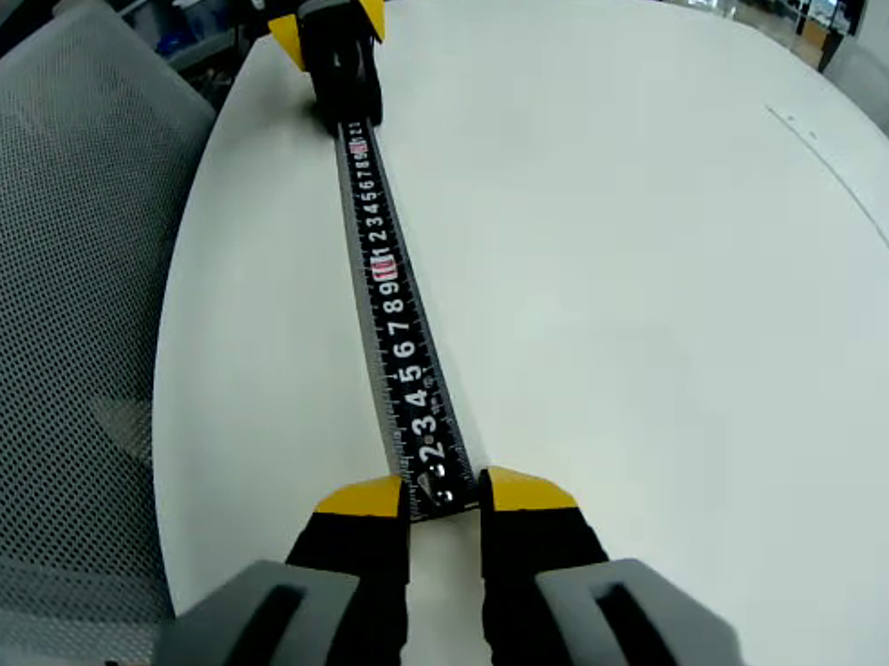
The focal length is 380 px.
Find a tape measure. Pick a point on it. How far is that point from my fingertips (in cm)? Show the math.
Where the fingertips would meet: pixel (459, 469), depth ≈ 12.5 cm
Tape measure: pixel (412, 403), depth ≈ 13.0 cm
Ahead = object depth − fingertip depth = 13.0 − 12.5 = 0.5 cm
Right of the fingertips ≈ -1.6 cm
Down from the fingertips ≈ -2.4 cm
Distance = √(ahead² + right² + down²) = √(0.5² + (-1.6)² + (-2.4)²) = 2.9 cm
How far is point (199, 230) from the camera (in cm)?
20.7
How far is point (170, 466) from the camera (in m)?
0.13
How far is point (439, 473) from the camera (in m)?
0.11
